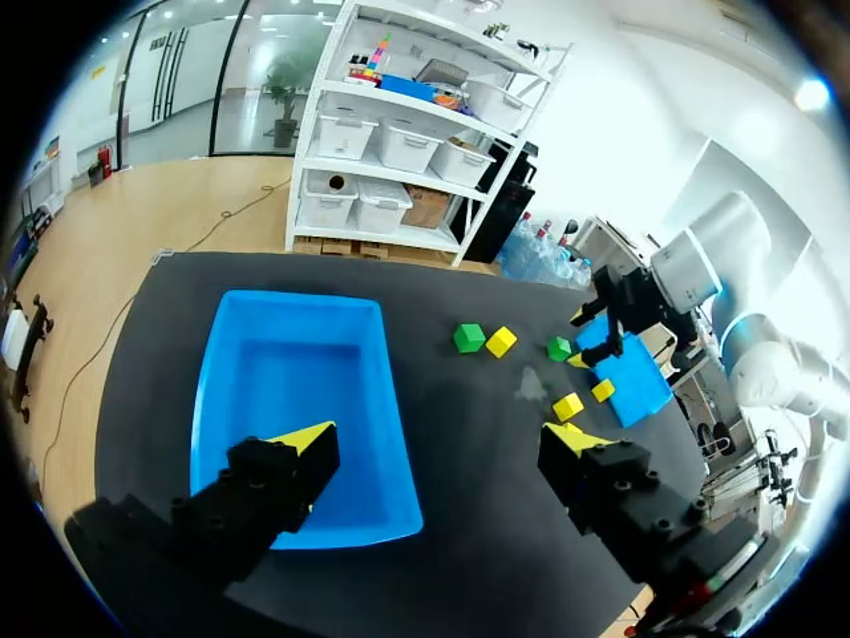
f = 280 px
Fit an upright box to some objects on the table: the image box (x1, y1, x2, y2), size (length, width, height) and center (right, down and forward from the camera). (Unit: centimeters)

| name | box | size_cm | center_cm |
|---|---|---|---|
| green cube | [453, 324, 486, 354] | [3.6, 2.8, 2.7] | [6.0, 3.1, 39.2] |

